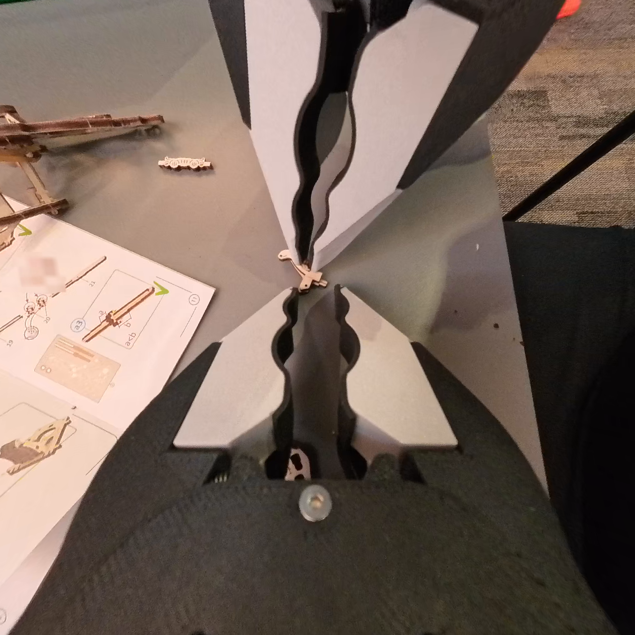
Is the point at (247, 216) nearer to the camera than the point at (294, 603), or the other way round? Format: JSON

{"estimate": "point at (294, 603)"}

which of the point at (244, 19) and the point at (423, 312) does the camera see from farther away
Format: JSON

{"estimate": "point at (423, 312)"}

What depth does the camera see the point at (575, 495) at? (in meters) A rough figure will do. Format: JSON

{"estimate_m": 0.13}

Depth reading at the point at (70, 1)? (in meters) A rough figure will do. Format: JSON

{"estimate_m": 0.19}

